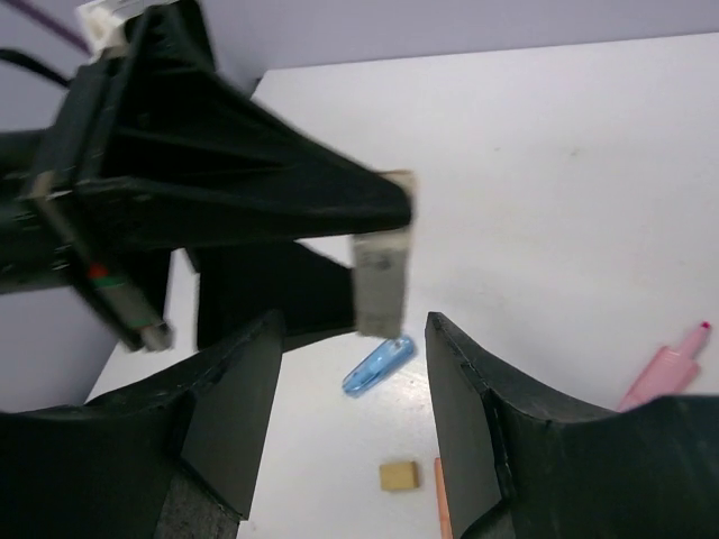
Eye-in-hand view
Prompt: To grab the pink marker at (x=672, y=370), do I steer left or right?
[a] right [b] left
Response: a

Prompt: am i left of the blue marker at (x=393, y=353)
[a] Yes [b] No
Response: a

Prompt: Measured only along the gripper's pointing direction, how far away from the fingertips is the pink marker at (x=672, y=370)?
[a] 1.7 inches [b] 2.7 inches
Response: b

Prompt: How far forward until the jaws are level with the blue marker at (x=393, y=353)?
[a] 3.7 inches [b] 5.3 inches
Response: b

